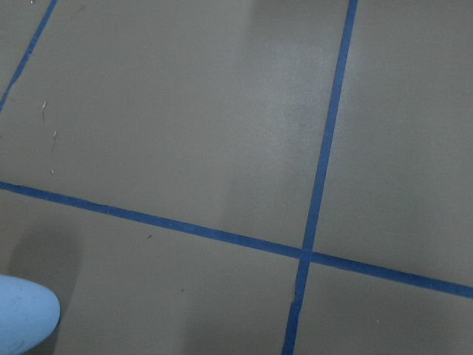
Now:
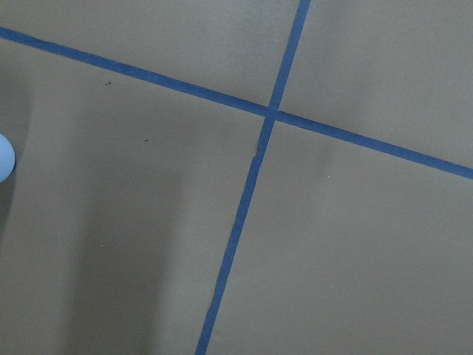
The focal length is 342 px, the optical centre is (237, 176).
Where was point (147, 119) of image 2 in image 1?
[183, 268]
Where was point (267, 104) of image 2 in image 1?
[300, 246]
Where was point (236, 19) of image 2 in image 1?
[263, 170]
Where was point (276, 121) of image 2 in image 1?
[311, 263]
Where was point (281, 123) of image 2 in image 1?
[318, 265]
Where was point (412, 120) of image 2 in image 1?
[460, 253]
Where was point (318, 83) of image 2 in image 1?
[350, 222]
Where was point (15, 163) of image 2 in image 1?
[59, 318]
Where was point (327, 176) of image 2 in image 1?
[376, 321]
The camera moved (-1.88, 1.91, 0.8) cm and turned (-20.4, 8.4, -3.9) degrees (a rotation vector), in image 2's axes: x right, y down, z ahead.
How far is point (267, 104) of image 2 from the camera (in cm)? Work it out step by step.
In image 1: (300, 246)
Lens distortion: small
Corrected for the turn = (300, 246) rotated by (20.4, -8.4, 3.9) degrees = (248, 125)
Disparity in y = 125 - 104 = 21 px
Pixels from centre = 125 - 176 = -51 px
Depth = (focal length * move down - pixels from centre * move ahead) / disparity = (342 * 1.91 - (-51) * 0.8) / 21 = (653.22 - (-40.8)) / 21 = 694.02 / 21 = 33.0 cm
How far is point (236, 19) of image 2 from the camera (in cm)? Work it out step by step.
In image 1: (263, 170)
Lens distortion: small
Corrected for the turn = (263, 170) rotated by (20.4, -8.4, 3.9) degrees = (217, 42)
Disparity in y = 42 - 19 = 23 px
Pixels from centre = 42 - 176 = -134 px
Depth = (focal length * move down - pixels from centre * move ahead) / disparity = (342 * 1.91 - (-134) * 0.8) / 23 = (653.22 - (-107.2)) / 23 = 760.42 / 23 = 33.1 cm
